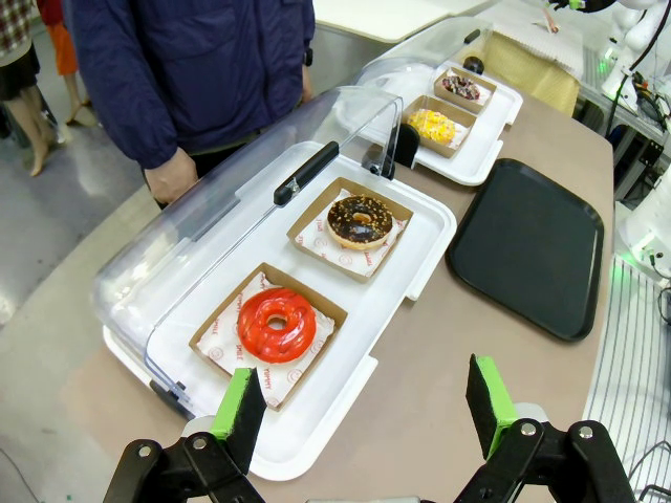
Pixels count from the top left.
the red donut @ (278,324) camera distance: 435 millimeters
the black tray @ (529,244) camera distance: 583 millimeters
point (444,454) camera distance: 386 millimeters
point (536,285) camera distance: 536 millimeters
